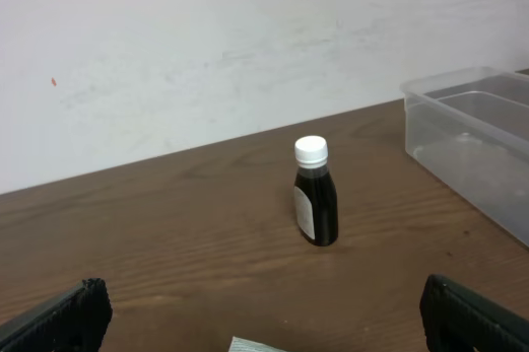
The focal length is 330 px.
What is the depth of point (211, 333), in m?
0.279
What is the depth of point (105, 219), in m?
0.460
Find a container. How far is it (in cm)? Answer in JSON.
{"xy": [522, 124], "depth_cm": 39.8}
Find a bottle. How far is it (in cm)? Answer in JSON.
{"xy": [314, 191], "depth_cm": 31.3}
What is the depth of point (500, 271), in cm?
28.3
